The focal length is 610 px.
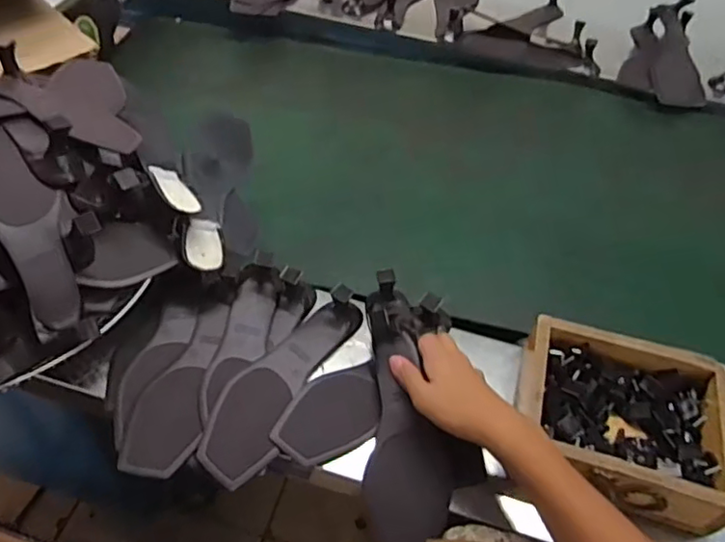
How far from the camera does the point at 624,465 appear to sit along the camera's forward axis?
53.3 centimetres

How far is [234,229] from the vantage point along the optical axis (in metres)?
0.680

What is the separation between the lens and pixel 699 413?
1.988 ft

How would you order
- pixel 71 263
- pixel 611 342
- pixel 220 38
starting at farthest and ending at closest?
pixel 220 38
pixel 611 342
pixel 71 263

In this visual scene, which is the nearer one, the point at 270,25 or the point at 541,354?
the point at 541,354

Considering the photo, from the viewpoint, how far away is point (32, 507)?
1.235 m

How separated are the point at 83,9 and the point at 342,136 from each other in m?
0.500

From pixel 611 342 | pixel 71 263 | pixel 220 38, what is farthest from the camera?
pixel 220 38

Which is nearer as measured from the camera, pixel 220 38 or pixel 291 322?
pixel 291 322

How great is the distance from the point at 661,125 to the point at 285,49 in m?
0.650

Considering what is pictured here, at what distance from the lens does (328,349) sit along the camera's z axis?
633 millimetres

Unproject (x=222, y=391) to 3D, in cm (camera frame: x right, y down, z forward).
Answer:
(-13.7, 11.7, 59.4)

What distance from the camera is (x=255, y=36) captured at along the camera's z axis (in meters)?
1.125

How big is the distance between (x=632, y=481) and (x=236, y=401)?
358mm

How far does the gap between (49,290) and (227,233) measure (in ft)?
0.638

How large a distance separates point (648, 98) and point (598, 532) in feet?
2.532

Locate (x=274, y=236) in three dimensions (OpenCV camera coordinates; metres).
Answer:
(-0.125, -0.049, 0.855)

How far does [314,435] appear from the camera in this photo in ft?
1.939

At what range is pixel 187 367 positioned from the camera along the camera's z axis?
607 mm

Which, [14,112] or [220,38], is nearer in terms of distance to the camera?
[14,112]

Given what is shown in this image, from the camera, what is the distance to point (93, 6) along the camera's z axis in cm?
100.0

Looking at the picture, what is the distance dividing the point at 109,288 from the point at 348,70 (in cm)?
65.4

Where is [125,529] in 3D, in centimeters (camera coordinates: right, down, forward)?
(-48.0, 52.3, 123.2)
